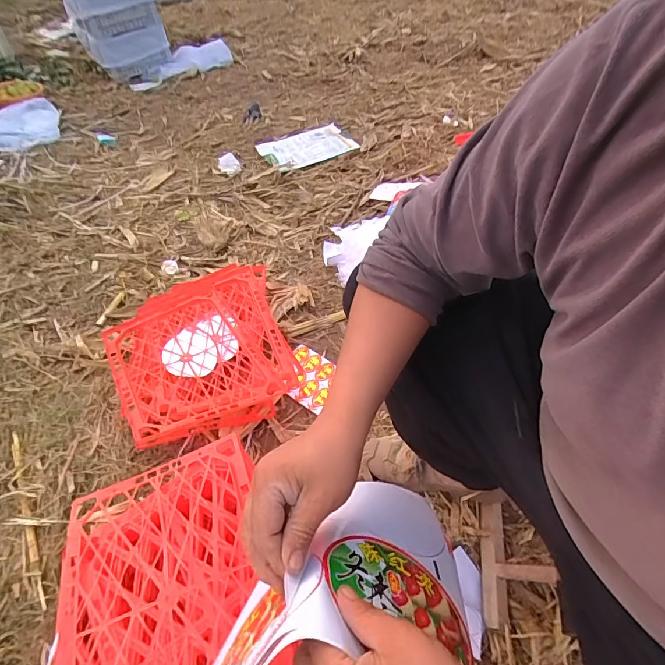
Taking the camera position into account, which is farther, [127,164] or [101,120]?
[101,120]

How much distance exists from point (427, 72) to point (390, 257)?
2.192 metres

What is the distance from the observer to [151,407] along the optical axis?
78.8 cm

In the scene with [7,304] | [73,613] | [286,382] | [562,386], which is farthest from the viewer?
[7,304]

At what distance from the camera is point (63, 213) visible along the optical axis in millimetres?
1400

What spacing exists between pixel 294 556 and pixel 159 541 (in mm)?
410

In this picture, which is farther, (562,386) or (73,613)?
(73,613)

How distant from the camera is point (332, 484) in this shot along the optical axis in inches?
12.72

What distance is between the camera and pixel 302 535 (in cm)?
32.0

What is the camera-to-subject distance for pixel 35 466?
2.627 ft

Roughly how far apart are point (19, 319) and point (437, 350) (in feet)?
3.638

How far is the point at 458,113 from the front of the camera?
1.756 meters

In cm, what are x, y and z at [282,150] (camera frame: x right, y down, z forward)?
(-20.4, -73.6, 165.0)

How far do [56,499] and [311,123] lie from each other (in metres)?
1.680

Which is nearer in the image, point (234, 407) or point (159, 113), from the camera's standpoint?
point (234, 407)

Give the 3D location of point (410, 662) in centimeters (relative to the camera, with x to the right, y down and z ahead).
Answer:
(4.8, 20.4, 25.1)

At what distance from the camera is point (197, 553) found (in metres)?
0.603

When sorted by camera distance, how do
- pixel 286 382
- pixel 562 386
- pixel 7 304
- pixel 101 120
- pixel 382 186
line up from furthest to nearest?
1. pixel 101 120
2. pixel 382 186
3. pixel 7 304
4. pixel 286 382
5. pixel 562 386

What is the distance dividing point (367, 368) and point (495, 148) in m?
0.206

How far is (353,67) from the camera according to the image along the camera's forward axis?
2236 mm

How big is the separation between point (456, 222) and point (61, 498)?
83.6 centimetres

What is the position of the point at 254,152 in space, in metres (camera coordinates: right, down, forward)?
(-0.315, -0.731, 1.654)

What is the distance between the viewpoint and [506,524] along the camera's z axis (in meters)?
0.768
